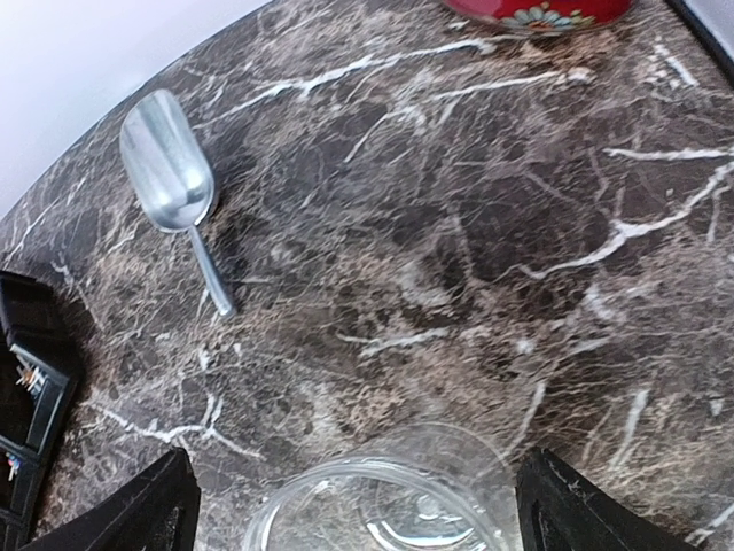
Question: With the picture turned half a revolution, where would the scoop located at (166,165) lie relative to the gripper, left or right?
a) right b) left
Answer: a

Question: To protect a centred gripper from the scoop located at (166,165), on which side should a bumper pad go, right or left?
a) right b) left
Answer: b

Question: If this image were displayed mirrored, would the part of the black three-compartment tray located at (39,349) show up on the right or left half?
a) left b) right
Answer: b

